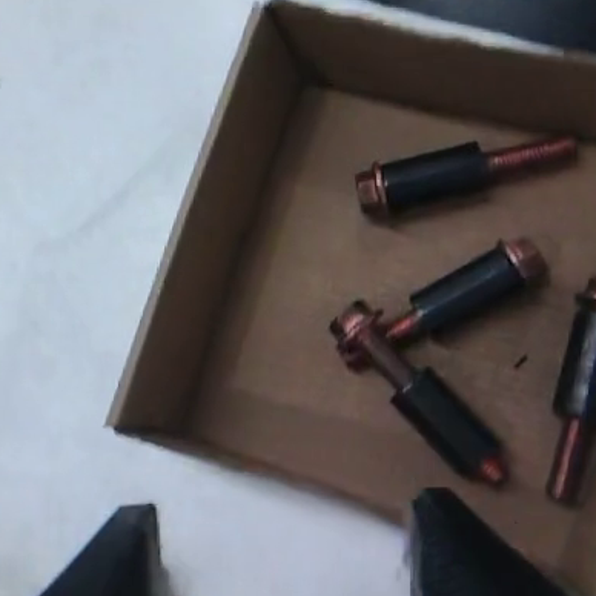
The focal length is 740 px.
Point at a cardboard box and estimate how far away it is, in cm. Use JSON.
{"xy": [235, 378], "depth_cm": 26.7}
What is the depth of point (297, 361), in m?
0.26
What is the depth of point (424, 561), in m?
0.09
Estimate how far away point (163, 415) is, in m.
0.25
